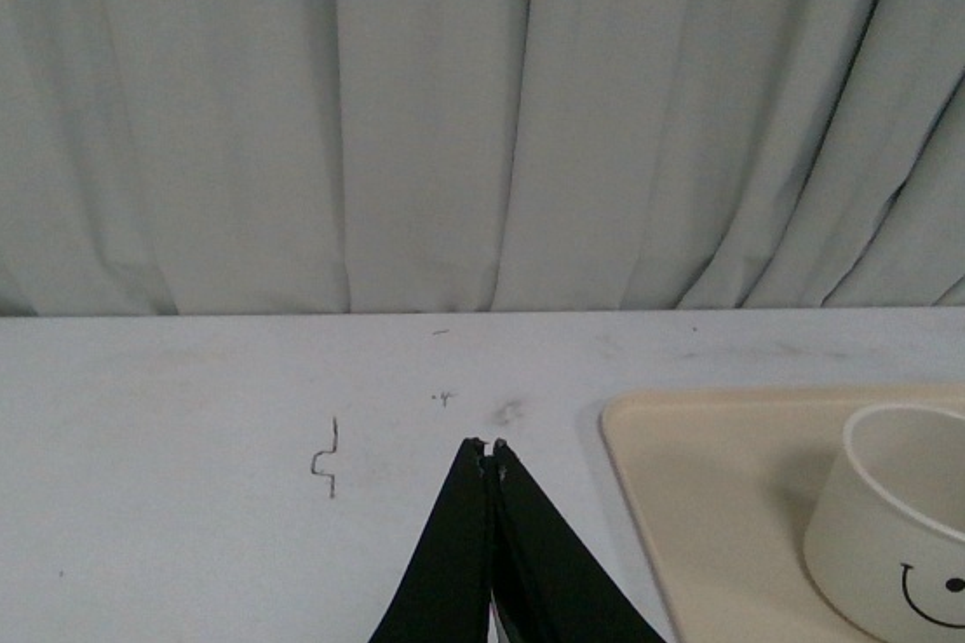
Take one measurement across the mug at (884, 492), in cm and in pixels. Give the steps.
Actual size ≈ 11.4 cm
Opposite edges: (884, 403), (884, 642)
Size in the image = 642 - 403 = 239 px
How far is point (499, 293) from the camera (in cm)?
56.6
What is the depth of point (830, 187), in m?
0.506
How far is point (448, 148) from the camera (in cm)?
47.7
